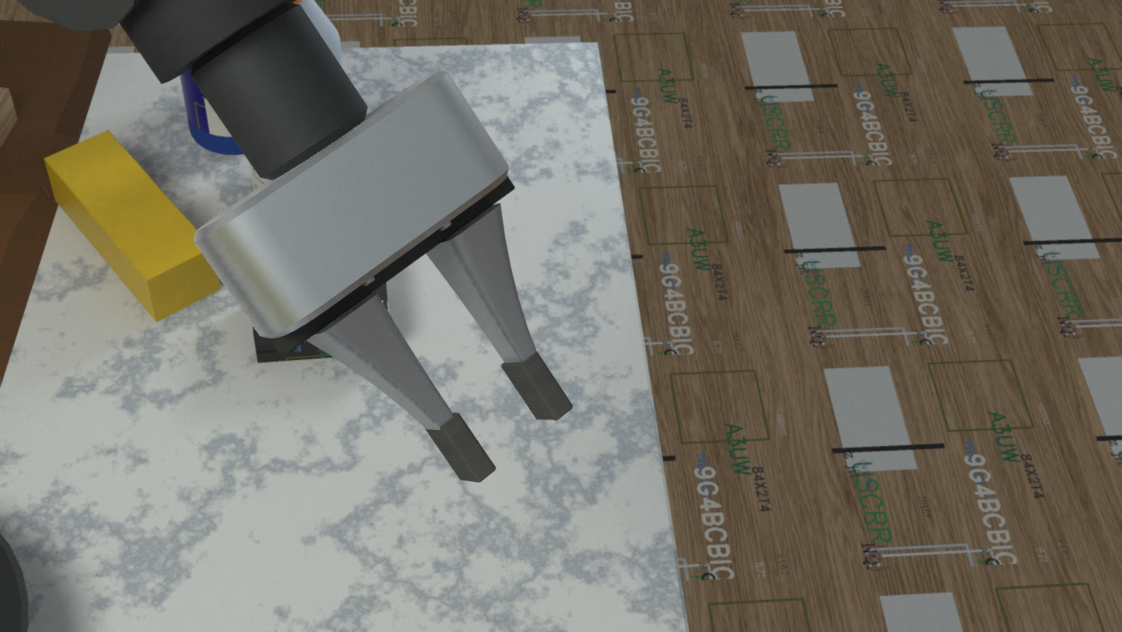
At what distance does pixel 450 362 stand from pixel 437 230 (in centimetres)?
31.6

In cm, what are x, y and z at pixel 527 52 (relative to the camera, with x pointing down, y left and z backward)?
(-17.1, 2.2, -105.5)

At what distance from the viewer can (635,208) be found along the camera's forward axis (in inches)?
81.21

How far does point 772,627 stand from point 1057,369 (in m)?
0.51

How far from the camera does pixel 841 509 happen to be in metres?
1.77

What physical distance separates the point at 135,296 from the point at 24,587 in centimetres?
22.1

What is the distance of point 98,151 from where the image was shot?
0.93 meters

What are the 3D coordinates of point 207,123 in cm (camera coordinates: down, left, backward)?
(-11.4, 21.0, -96.6)

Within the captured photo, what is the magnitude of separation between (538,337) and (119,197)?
0.25 metres

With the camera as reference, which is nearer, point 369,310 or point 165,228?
point 369,310

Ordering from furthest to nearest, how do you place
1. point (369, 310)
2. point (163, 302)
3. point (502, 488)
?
point (163, 302), point (502, 488), point (369, 310)

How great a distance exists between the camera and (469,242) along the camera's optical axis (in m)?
0.57

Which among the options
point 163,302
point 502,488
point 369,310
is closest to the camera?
point 369,310

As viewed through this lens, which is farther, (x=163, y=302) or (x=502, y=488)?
(x=163, y=302)

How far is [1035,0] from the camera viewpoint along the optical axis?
2.38m

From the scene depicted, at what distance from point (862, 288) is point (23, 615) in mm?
1419

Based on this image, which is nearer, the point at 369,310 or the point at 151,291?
the point at 369,310

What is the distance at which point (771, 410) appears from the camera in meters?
1.86

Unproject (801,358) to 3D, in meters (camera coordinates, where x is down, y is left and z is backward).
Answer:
(0.049, -0.282, -1.911)

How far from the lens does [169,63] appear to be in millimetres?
533

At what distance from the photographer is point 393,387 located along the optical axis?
0.56 metres

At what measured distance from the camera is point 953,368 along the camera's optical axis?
191.0 cm

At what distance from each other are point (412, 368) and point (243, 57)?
0.12 meters
